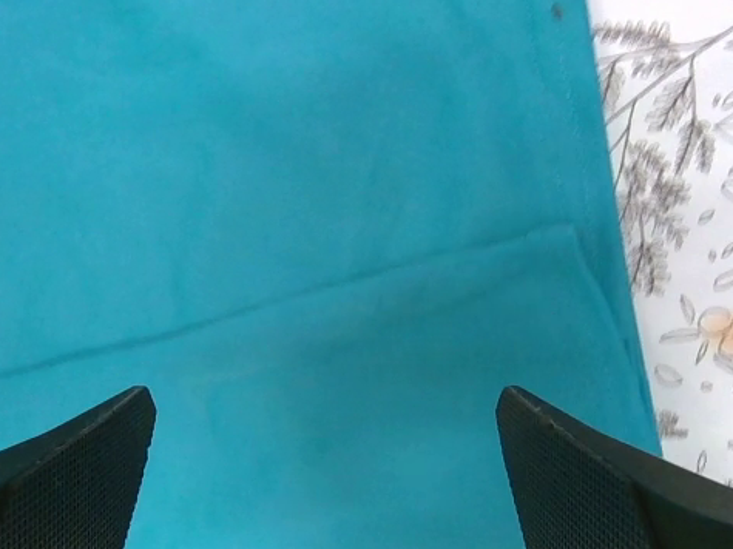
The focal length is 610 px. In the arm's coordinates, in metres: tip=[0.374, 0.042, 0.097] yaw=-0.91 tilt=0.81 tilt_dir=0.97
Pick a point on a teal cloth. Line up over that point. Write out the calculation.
Teal cloth: pixel (286, 187)
Spot straight below the gripper: (395, 349)
Error right in the image ≈ -0.043 m
Error up in the image ≈ 0.061 m
Image right, in the arm's axes = (cos(yaw), sin(yaw)) = (cos(-0.91), sin(-0.91)) = (0.614, -0.790)
Image up, in the arm's axes = (-sin(yaw), cos(yaw)) = (0.790, 0.614)
Move = error right × image right + error up × image up = -0.043 × (0.614, -0.790) + 0.061 × (0.790, 0.614) = (0.022, 0.071) m
Goal = tip + move = (0.374, 0.042) + (0.022, 0.071) = (0.396, 0.113) m
Distance to move = √(0.022² + 0.071²) = 0.074 m
Lined up already (within 0.02 m)? 0.074 ≥ 0.02, so no
